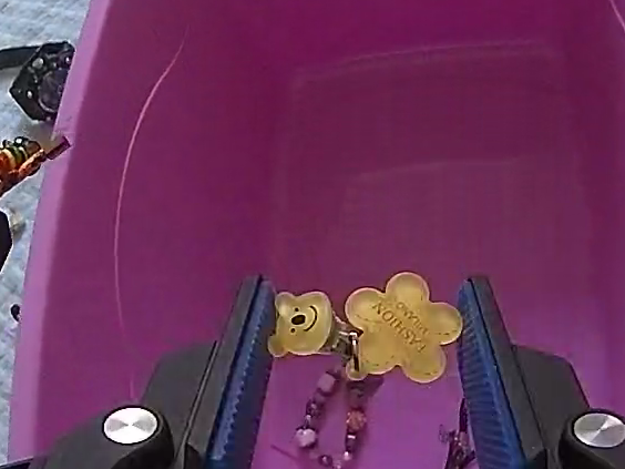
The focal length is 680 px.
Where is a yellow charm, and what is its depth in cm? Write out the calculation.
Location: (405, 329)
Opposite edges: (392, 276), (421, 382)
Apparent span = sqrt((421 - 392)^2 + (382 - 276)^2) = 110 px
Real span: about 1.9 cm
Distance = focal length * real span / apparent span = 680 * 1.9 / 110 = 11.7 cm
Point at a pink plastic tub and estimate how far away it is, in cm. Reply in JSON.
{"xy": [392, 40], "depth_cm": 44.9}
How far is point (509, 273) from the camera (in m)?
0.378
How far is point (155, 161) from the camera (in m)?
0.320
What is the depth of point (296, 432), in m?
0.360
